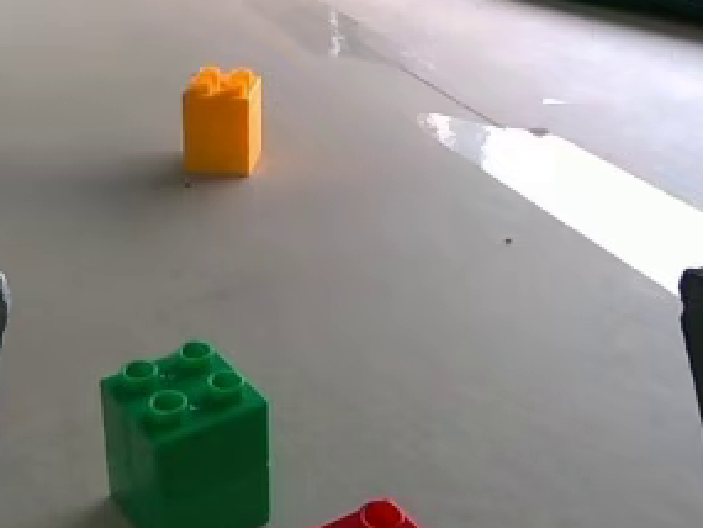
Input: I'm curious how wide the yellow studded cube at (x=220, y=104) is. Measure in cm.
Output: 3.3 cm
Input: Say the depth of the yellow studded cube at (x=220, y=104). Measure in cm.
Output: 41.5 cm
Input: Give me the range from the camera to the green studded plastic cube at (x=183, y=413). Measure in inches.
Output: 8.7 in
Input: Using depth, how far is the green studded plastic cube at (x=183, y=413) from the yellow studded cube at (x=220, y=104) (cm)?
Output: 21.2 cm
